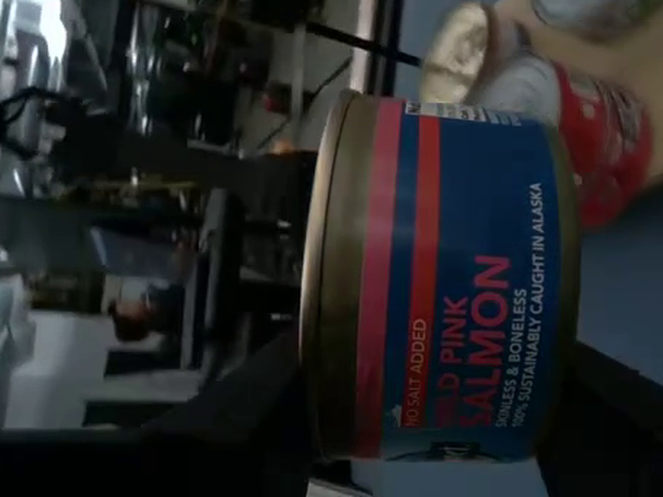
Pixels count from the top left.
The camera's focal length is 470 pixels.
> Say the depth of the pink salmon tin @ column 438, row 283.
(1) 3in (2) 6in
(1) 3in
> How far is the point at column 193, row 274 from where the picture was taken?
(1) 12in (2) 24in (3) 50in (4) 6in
(3) 50in
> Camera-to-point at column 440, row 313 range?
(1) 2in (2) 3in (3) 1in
(2) 3in
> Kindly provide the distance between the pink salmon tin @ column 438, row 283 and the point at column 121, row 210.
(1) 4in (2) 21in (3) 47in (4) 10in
(3) 47in
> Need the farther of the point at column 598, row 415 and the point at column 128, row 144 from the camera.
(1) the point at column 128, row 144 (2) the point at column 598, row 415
(1) the point at column 128, row 144
